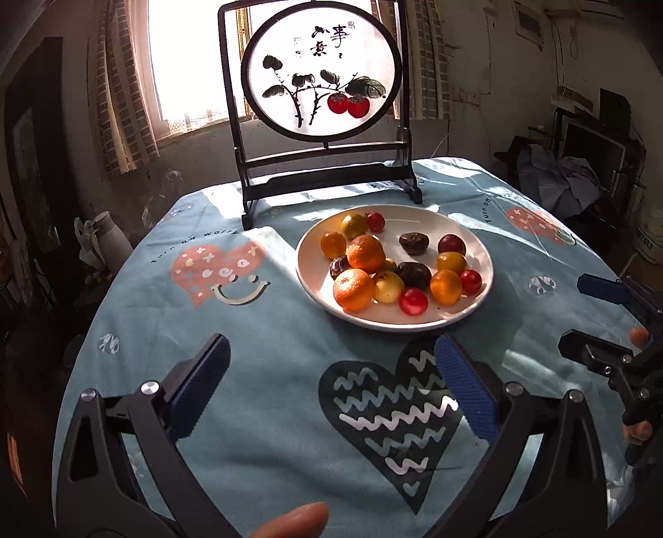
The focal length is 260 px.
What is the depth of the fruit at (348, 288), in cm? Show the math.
Physical span ~ 4.1 cm
Endpoints: (333, 286), (372, 293)
Apparent span = sqrt((372 - 333)**2 + (293 - 286)**2) = 40 px
Distance = focal length * physical span / apparent span = 260 * 4.1 / 40 = 26.6 cm
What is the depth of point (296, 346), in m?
0.254
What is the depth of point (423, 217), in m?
0.399
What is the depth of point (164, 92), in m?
0.816
